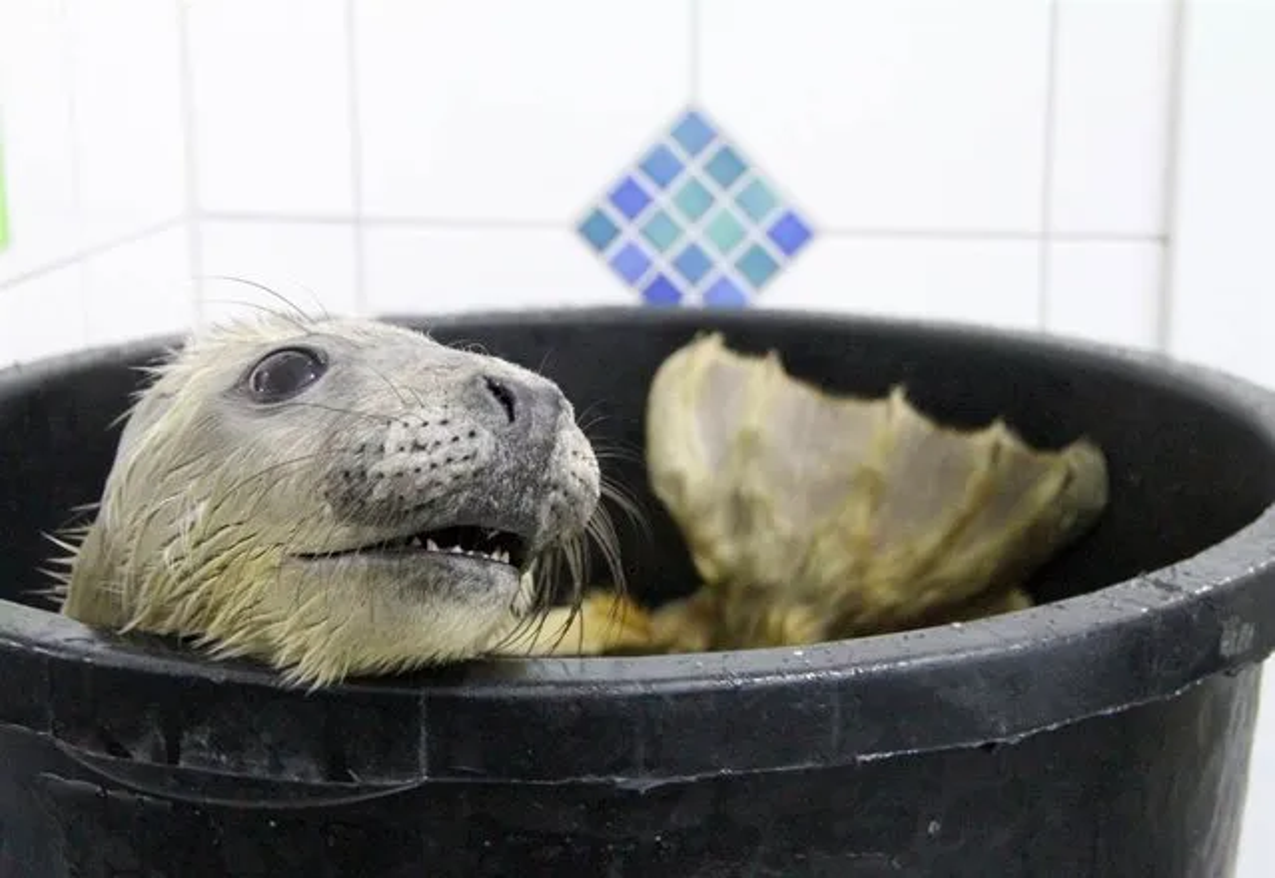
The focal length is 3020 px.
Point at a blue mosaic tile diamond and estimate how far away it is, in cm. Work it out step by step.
Position in the image: (695, 220)
Opposite edges: (591, 206), (811, 236)
Span in pixels = √((811 - 591)² + (236 - 206)²) = 222 px
True span ≈ 12.5 cm
Distance = focal length · true span / span in pixels = 3020 · 12.5 / 222 = 170.0 cm
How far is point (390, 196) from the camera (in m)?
1.73
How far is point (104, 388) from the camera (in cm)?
134.6
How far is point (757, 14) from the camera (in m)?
1.67
